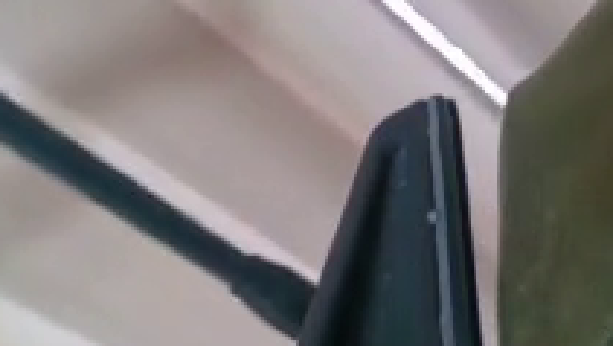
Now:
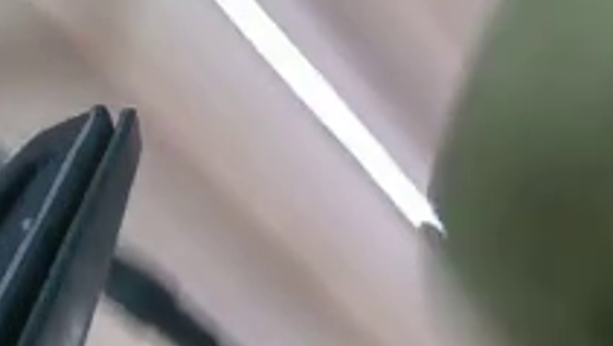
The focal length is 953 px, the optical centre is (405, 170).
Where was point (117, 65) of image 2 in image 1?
[250, 53]
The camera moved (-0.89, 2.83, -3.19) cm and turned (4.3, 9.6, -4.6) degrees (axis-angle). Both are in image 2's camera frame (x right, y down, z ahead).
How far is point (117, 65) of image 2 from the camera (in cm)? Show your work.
Match in image 1: (250, 53)
Lens distortion: small
Without the rotation = (250, 53) rotated by (-4.3, -9.6, 4.6) degrees = (89, 103)
Disparity in y = 103 - 65 = 38 px
Pixels from centre = 103 - 170 = -67 px
Depth = (focal length · move down - pixels from centre · move ahead) / disparity = (953 · 2.83 - (-67) · (-3.19)) / 38 = (2696.99 - 213.73) / 38 = 2483.26 / 38 = 65.3 cm
